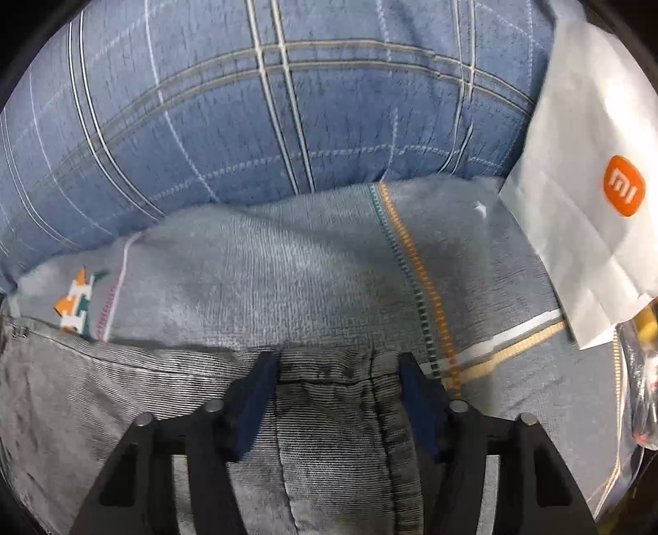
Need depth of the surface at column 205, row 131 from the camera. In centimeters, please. 15.7 cm
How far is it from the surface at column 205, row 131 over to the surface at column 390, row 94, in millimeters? 150 mm
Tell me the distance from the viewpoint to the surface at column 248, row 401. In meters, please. 0.077 m
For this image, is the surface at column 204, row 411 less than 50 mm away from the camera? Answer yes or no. No
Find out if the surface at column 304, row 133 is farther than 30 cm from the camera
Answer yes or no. No
